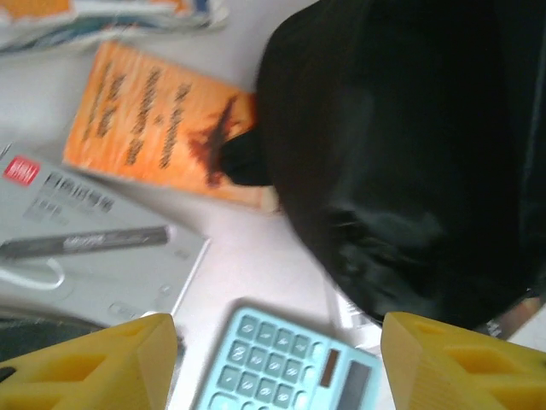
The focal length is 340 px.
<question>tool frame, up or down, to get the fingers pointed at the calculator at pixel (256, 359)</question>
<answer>down</answer>
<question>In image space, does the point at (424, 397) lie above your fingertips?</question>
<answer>no</answer>
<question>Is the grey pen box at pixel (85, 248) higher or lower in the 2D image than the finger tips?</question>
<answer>higher</answer>
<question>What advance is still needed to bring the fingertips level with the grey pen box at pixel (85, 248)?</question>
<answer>121 mm</answer>
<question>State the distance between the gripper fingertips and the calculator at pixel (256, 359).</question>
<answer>217 mm</answer>
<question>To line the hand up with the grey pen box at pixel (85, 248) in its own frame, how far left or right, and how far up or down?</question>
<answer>left 130 mm and down 53 mm</answer>
